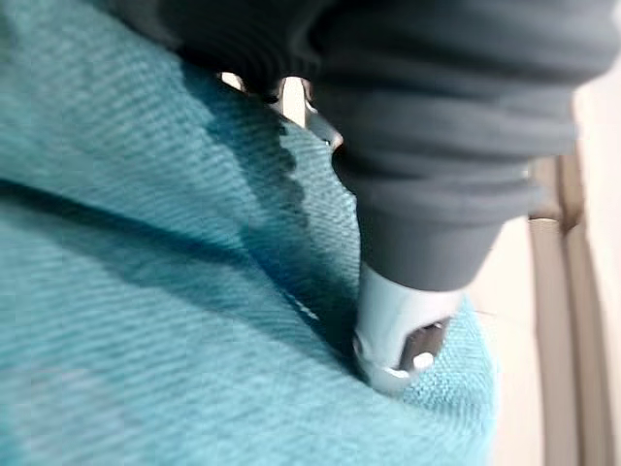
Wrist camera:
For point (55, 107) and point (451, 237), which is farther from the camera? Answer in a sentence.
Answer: Point (55, 107) sits farther back.
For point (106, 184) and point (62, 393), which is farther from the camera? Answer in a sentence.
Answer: Point (106, 184) sits farther back.
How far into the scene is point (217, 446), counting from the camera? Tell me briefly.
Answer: Maybe 80 millimeters.
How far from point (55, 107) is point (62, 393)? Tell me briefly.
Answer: About 83 millimeters.
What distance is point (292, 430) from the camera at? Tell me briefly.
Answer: 83 millimeters from the camera.
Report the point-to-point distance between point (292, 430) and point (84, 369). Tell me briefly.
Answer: Estimated: 56 millimeters.
